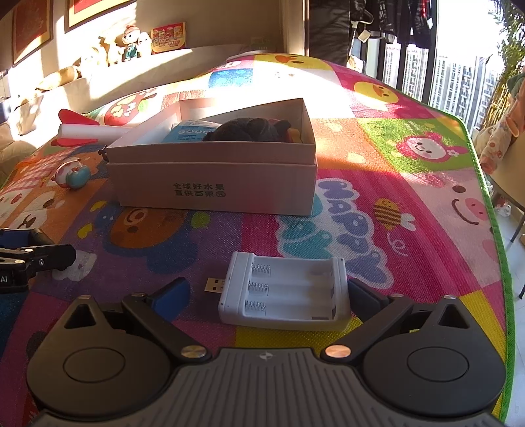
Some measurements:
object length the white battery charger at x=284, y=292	6.5 cm
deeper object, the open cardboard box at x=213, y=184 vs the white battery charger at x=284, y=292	The open cardboard box
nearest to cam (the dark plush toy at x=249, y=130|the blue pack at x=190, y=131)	The dark plush toy
